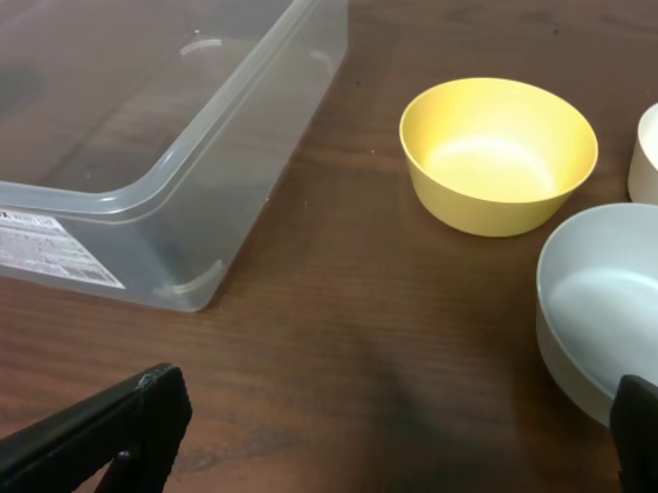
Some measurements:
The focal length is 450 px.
[request] Relative to the gripper's current aim, how far over and up or down is the container at <220, 178>? Answer in cm. Tell me briefly.
[reply] About 8.3 cm left and 1.3 cm up.
[request] Please report the left/right offset of the white sticker at <28, 247> from the gripper. Answer in cm. Tell me briefly.
[reply] That's 16.4 cm left.
[request] From the camera, how far is the container at <220, 178>? Answer in cm. Tell me briefly.
[reply] It's 20.9 cm away.
